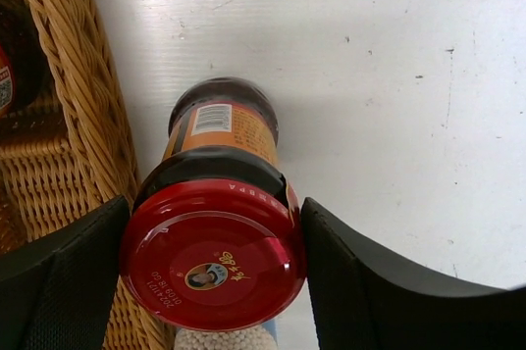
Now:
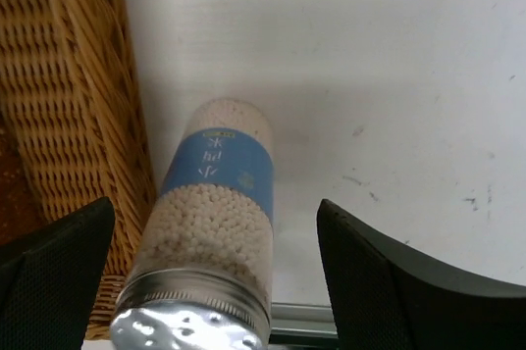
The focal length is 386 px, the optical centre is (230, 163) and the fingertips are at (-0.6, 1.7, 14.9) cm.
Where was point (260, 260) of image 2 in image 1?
out of view
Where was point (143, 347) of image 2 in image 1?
out of view
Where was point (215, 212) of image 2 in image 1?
[231, 344]
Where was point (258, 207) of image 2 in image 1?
[264, 330]
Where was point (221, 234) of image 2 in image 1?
out of view
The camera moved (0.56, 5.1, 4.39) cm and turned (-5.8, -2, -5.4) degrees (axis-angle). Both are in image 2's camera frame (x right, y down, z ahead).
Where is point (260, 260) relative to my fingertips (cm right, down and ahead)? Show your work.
Match in image 1: out of view, so can't triangulate
Estimated depth ≈ 15.0 cm
Right of the camera = (x - centre x) × depth / focal length = (260 - 230) × 15.0 / 386 = 1.2 cm
Down from the camera = (y - centre y) × depth / focal length = (260 - 163) × 15.0 / 386 = 3.8 cm
From the fingertips = (right, down, depth) - fingertips = (1.2, 3.8, 15.0) - (-0.6, 1.7, 14.9) = (1.8, 2.1, 0.1) cm
Would closing now pinch that exact spot? maybe
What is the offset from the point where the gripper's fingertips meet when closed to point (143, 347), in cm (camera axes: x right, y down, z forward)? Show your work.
Match in image 1: out of view, so can't triangulate
Estimated depth ≈ 13.5 cm
Right of the camera = (x - centre x) × depth / focal length = (143 - 230) × 13.5 / 386 = -3.0 cm
Down from the camera = (y - centre y) × depth / focal length = (347 - 163) × 13.5 / 386 = 6.4 cm
From the fingertips = (right, down, depth) - fingertips = (-3.0, 6.4, 13.5) - (-0.6, 1.7, 14.9) = (-2.4, 4.7, -1.4) cm
Would closing now pinch that exact spot? no
